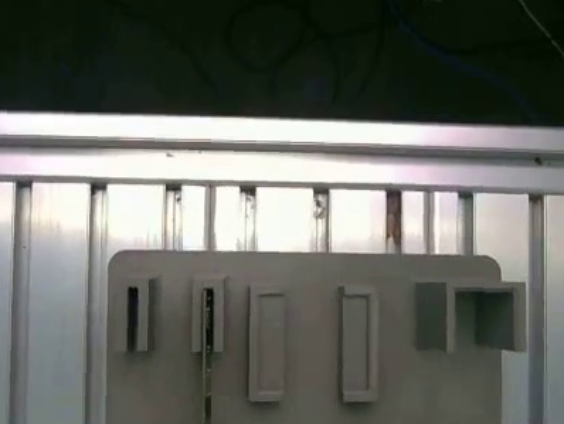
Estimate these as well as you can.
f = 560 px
depth at the point at (85, 219) - 0.292 m
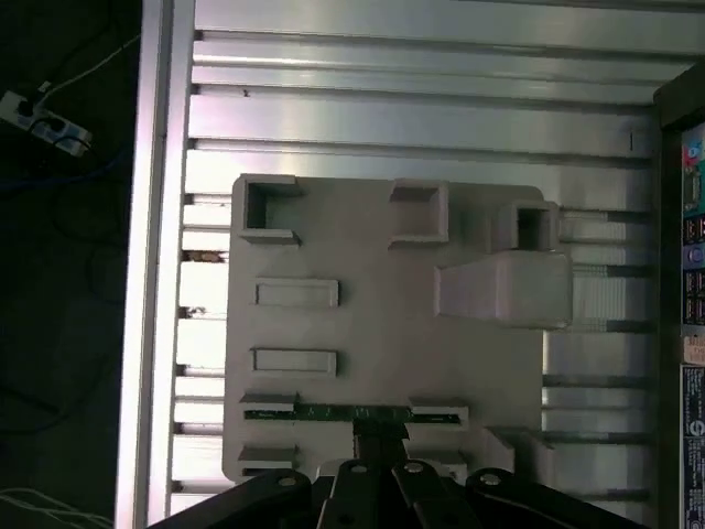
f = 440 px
depth at the tall tray post at (501, 289) - 0.164 m
